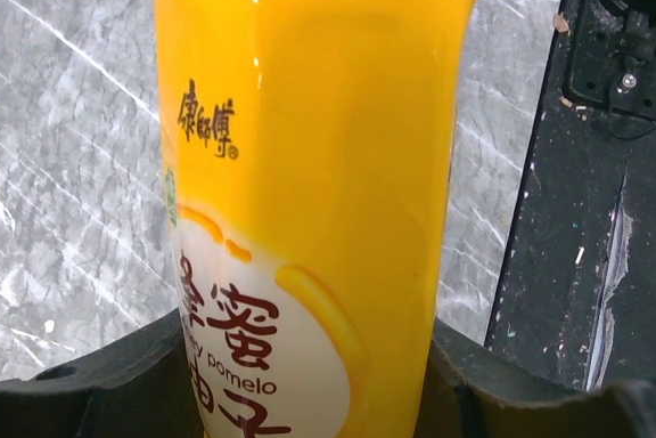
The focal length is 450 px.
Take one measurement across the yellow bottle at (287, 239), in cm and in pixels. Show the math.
True span ≈ 4.4 cm
Opposite edges: (172, 239), (441, 239)
Span in the image = 441 - 172 = 269 px
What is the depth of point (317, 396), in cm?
7.4
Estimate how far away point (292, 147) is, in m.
0.057
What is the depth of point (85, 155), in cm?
28.7
